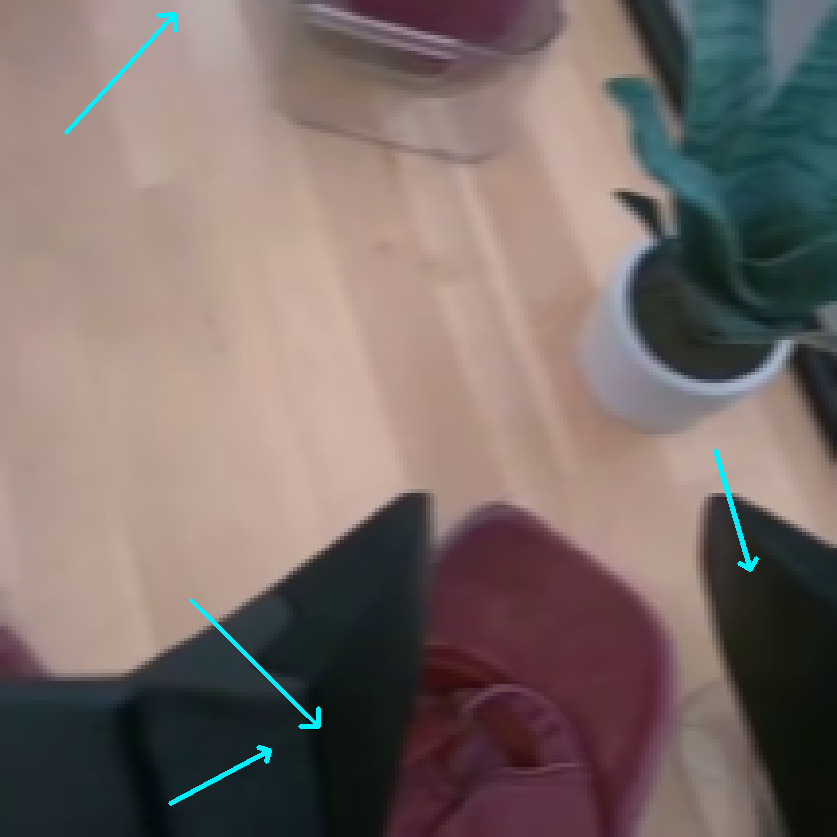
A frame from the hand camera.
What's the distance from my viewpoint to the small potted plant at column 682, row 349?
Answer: 0.369 m.
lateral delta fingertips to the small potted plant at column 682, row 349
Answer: 0.080 m to the right.
